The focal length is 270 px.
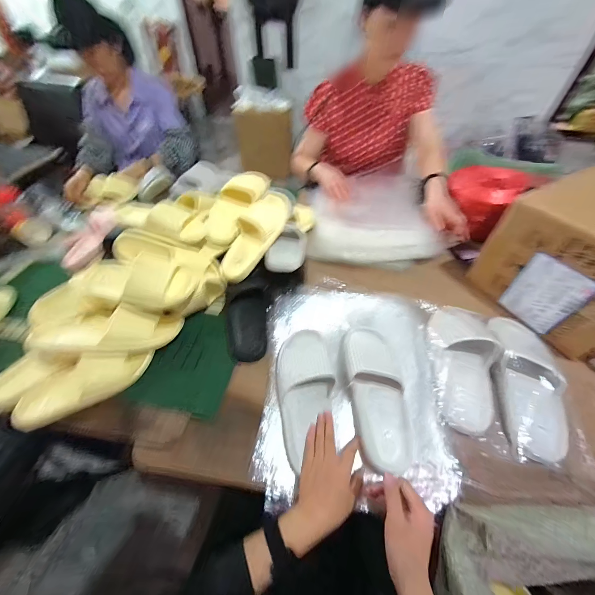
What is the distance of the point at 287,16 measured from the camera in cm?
173.8

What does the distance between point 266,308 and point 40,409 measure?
0.47m

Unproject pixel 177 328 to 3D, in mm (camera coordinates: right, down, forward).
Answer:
(-272, 71, 604)

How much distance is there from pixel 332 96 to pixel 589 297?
0.90 metres

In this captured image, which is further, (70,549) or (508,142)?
(508,142)

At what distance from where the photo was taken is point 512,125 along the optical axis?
1.64 meters

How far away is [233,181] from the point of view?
27.73 inches

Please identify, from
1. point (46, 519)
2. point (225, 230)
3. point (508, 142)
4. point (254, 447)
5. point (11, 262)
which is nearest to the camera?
point (254, 447)

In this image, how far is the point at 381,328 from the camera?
607 mm

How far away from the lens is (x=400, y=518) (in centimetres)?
33.3

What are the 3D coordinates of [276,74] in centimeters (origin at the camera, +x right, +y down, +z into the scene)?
(-15.6, -163.8, 195.9)

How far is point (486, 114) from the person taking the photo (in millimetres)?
2071

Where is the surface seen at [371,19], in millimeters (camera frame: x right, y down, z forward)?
(203, -769, 735)

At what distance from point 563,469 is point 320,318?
474 millimetres

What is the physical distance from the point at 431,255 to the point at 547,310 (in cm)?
26.9

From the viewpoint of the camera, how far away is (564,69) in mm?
1656

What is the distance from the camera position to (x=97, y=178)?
0.98 metres

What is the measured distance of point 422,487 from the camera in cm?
42.2

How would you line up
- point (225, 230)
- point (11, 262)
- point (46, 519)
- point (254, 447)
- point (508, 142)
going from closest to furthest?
point (254, 447) → point (225, 230) → point (11, 262) → point (46, 519) → point (508, 142)

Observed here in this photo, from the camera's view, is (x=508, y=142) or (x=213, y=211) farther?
(x=508, y=142)

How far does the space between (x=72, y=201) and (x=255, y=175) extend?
683mm

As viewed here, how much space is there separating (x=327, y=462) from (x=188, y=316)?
42.9 centimetres

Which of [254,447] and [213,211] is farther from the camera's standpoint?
[213,211]
